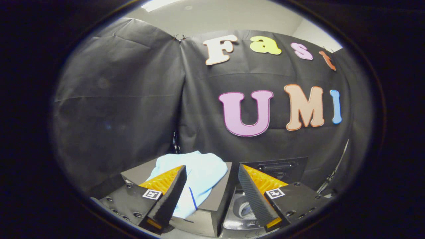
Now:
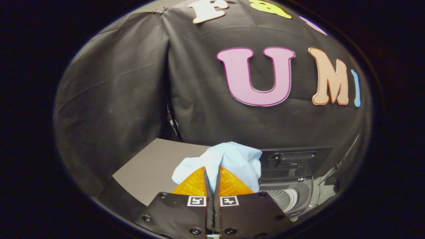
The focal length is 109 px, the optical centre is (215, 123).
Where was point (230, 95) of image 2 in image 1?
[225, 128]
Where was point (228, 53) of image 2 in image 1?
[227, 96]
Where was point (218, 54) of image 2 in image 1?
[219, 96]
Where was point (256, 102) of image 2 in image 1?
[244, 133]
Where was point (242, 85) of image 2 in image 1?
[235, 121]
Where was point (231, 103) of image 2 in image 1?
[226, 134]
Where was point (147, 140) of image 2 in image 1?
[156, 154]
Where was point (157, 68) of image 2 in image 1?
[174, 100]
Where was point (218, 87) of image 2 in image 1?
[218, 121]
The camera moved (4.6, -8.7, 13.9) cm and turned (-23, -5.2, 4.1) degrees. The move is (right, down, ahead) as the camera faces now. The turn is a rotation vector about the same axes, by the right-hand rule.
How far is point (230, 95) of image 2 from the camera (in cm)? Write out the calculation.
Match in image 1: (225, 128)
Lens distortion: too large to triangulate
Depth by eye: about 42.0 cm
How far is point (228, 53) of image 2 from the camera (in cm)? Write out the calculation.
Match in image 1: (227, 96)
Lens distortion: too large to triangulate
Depth by eye: about 31.8 cm
